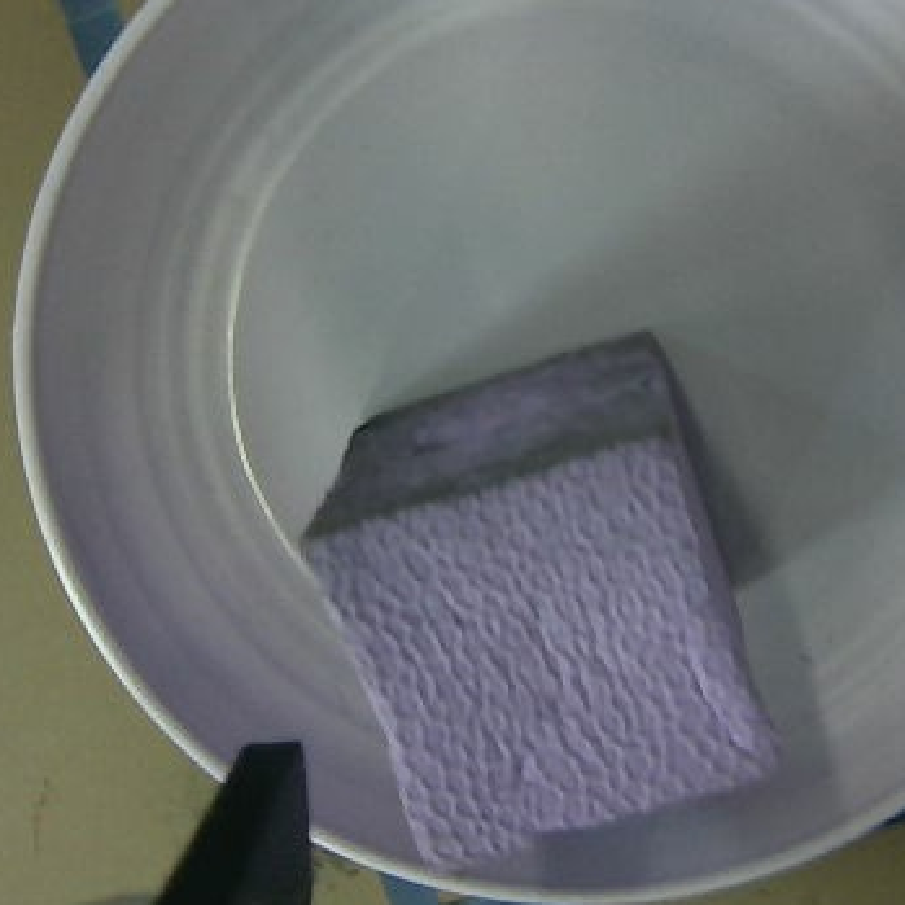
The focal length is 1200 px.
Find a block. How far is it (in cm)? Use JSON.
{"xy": [551, 646], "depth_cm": 17.7}
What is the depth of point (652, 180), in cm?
22.4
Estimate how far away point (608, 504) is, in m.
0.172
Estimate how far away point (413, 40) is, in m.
0.216
